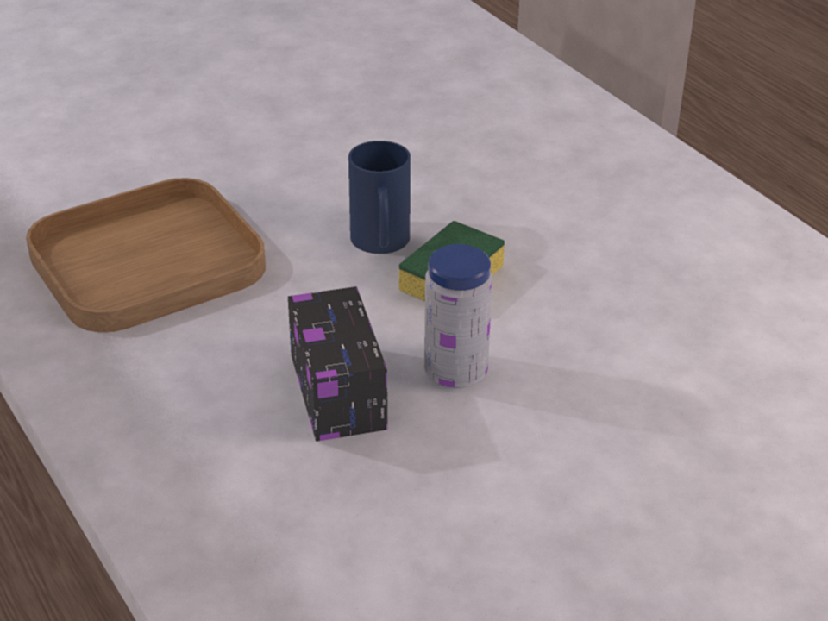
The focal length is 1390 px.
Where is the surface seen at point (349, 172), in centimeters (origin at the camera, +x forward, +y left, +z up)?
(153.4, 7.1, 15.1)

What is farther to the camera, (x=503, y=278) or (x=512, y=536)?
(x=503, y=278)

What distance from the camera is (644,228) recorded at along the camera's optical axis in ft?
5.300

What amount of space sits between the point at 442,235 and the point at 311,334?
0.875ft

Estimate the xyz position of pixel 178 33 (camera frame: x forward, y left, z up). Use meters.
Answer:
(2.004, 0.338, 0.398)

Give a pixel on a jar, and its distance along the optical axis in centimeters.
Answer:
(457, 316), 132.7 centimeters

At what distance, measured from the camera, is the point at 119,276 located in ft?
5.016

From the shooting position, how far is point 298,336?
133.5 centimetres

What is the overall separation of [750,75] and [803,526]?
93.35 inches

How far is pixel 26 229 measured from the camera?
5.264ft

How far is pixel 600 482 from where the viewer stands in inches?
50.59

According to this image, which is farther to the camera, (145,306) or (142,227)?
(142,227)

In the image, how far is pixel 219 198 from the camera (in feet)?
5.302

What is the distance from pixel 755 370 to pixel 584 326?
0.593 feet

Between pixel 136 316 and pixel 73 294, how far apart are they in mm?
91

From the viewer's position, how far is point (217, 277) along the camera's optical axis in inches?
58.62

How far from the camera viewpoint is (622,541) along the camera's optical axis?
1.227 meters

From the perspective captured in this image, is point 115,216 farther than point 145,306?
Yes

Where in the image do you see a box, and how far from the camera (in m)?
(338,363), 1.297 m
